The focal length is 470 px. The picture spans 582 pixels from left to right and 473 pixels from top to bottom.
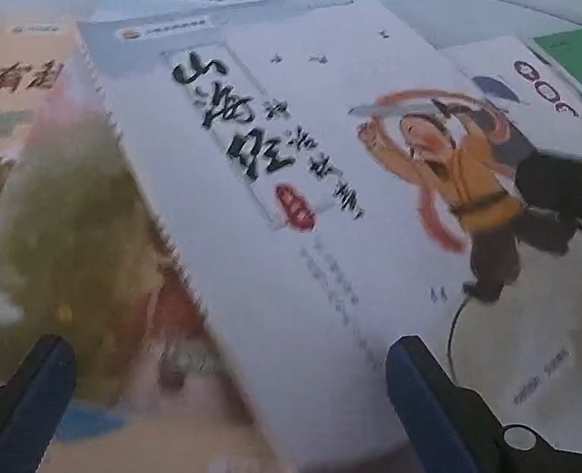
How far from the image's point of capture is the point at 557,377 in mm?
137

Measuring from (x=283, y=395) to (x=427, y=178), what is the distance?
0.10 m

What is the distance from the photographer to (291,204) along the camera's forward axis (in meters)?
0.15

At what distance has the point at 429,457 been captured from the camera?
0.09 m

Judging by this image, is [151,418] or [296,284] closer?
[151,418]

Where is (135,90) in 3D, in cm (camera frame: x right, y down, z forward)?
(-5.9, -5.6, 16.5)

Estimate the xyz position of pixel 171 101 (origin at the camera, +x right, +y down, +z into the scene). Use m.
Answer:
(-0.044, -0.051, 0.166)

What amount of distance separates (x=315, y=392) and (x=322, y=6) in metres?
0.20

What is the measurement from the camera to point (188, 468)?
108 millimetres

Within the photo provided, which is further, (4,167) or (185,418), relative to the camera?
(4,167)

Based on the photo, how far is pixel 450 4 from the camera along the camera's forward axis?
11.17 inches

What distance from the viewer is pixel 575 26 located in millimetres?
308

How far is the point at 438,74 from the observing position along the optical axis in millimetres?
210

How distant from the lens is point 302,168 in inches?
6.27

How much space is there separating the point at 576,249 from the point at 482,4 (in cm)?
22.0

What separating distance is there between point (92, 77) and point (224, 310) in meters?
0.11

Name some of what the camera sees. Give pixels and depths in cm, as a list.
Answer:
- orange tunic [488,193]: 17.0 cm

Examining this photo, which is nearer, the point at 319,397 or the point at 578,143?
the point at 319,397
